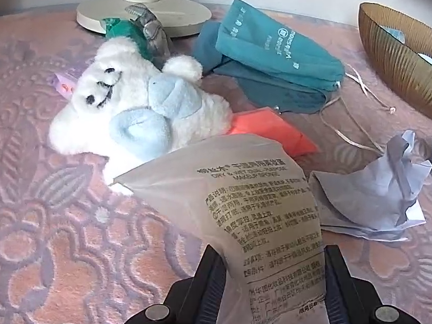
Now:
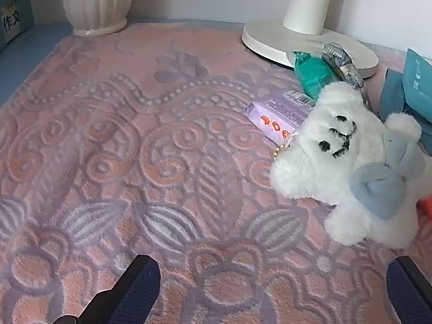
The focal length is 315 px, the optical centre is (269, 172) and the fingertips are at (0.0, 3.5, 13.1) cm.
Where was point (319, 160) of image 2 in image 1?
[84, 114]
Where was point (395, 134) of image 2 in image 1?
[165, 75]
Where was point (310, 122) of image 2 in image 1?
[82, 79]
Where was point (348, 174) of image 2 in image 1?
[108, 121]
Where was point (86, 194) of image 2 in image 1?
out of view
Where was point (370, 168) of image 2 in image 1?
[128, 112]
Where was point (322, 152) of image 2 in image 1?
[88, 105]
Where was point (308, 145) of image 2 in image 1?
[77, 101]
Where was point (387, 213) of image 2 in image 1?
[150, 155]
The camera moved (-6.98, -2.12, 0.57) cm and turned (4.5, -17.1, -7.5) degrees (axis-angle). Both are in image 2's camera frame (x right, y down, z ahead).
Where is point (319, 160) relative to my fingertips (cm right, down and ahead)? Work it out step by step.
Same point in image 1: (84, 114)
Lens distortion: too large to triangulate
Estimated depth ≈ 15.5 cm
Right of the camera = (x − centre x) × depth ÷ focal length = (319 − 269) × 15.5 ÷ 315 = 2.5 cm
Down from the camera = (y − centre y) × depth ÷ focal length = (160 − 172) × 15.5 ÷ 315 = -0.6 cm
Offset = (right, down, depth) − fingertips = (2.5, -0.6, 15.5) − (0.0, 3.5, 13.1) = (2.5, -4.1, 2.4) cm
Would the fingertips close on that exact spot? no
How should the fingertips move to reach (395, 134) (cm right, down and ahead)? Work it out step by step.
Same point in image 1: (165, 75)
Lens distortion: too large to triangulate
Estimated depth ≈ 16.3 cm
Right of the camera ≈ 6.9 cm
Down from the camera ≈ -2.1 cm
Offset = (right, down, depth) − fingertips = (6.9, -2.1, 16.3) − (0.0, 3.5, 13.1) = (6.9, -5.6, 3.2) cm
Would the fingertips close on that exact spot? no
